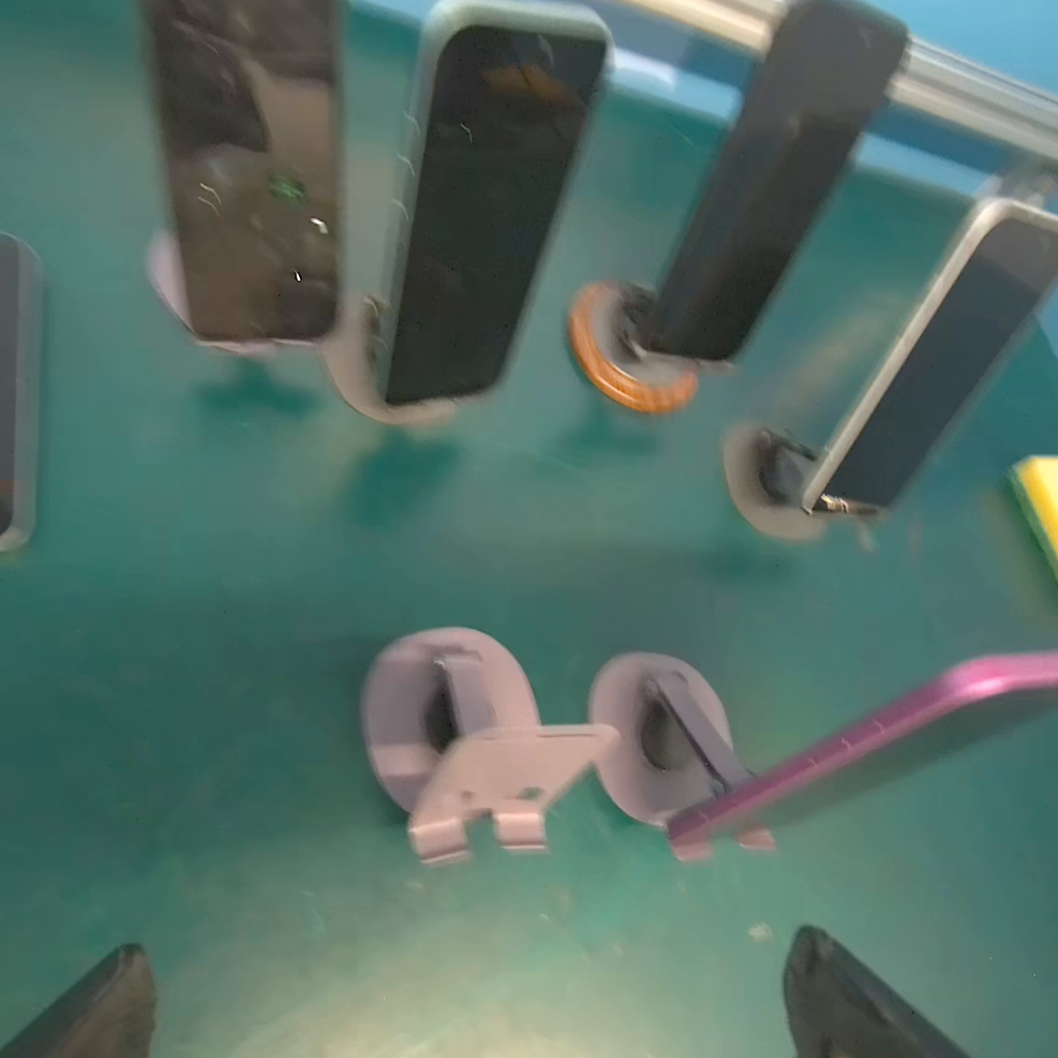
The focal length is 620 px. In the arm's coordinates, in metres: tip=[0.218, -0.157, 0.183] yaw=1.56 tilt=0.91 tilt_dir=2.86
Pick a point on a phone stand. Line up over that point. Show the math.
Phone stand: at (461, 751)
Going straight down, the gripper lands at: (312, 923)
Error right in the picture ≈ 0.036 m
Error up in the picture ≈ 0.050 m
Picture right, in the arm's axes = (cos(yaw), sin(yaw)) = (cos(1.56), sin(1.56)) = (0.011, 1.000)
Picture up, in the arm's axes = (-sin(yaw), cos(yaw)) = (-1.000, 0.011)
Move = error right · picture right + error up · picture up = 0.036 · (0.011, 1.000) + 0.050 · (-1.000, 0.011) = (-0.050, 0.037) m
Goal = tip + move = (0.218, -0.157) + (-0.050, 0.037) = (0.168, -0.120) m
Length of the move = √((-0.050)² + 0.037²) = 0.062 m
Already lined up (within 0.02 m)? 0.062 ≥ 0.02, so no
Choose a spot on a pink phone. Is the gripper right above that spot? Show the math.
Pink phone: at (989, 693)
Going straight down, the gripper lands at: (312, 923)
Error right in the picture ≈ 0.148 m
Error up in the picture ≈ 0.054 m
Picture right, in the arm's axes = (cos(yaw), sin(yaw)) = (cos(1.56), sin(1.56)) = (0.011, 1.000)
Picture up, in the arm's axes = (-sin(yaw), cos(yaw)) = (-1.000, 0.011)
Move = error right · picture right + error up · picture up = 0.148 · (0.011, 1.000) + 0.054 · (-1.000, 0.011) = (-0.052, 0.149) m
Goal = tip + move = (0.218, -0.157) + (-0.052, 0.149) = (0.166, -0.008) m
Length of the move = √((-0.052)² + 0.149²) = 0.158 m
Lined up (within 0.02 m)? 0.158 ≥ 0.02, so no
